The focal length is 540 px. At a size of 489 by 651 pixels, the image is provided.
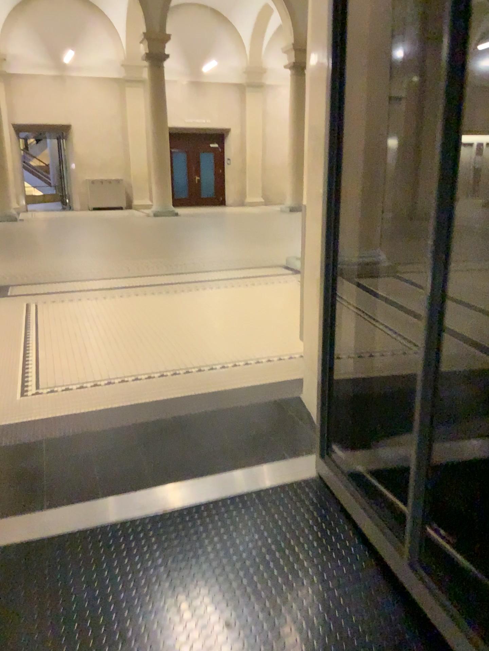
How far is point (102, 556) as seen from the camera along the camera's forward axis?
1768 millimetres

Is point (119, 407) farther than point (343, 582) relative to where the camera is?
Yes

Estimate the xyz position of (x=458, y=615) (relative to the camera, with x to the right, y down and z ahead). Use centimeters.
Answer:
(57, 78, 142)

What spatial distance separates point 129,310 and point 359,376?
3.34 meters

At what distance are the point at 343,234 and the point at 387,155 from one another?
0.98ft

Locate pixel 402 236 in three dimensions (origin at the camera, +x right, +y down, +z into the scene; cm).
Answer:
(51, -26, 175)

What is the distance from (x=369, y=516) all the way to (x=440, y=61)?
142 cm

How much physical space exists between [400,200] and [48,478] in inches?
67.9

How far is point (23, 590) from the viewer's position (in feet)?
5.36

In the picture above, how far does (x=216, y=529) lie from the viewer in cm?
192

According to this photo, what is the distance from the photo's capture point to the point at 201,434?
102 inches

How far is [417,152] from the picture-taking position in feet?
5.37

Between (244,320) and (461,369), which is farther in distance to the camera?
(244,320)

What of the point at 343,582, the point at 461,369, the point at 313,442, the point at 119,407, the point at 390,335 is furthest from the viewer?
the point at 119,407

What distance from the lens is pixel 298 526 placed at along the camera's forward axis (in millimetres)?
1938

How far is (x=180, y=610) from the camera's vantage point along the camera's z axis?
1575mm

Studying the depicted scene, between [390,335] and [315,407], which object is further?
[315,407]

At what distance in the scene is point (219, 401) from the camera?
9.92 feet

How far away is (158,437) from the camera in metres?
2.57

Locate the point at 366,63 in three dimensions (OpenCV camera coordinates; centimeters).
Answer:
(40, -84, 178)

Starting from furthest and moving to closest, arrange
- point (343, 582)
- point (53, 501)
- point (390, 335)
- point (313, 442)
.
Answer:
point (313, 442) → point (53, 501) → point (390, 335) → point (343, 582)

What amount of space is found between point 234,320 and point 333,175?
274 centimetres

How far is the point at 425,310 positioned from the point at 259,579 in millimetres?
975
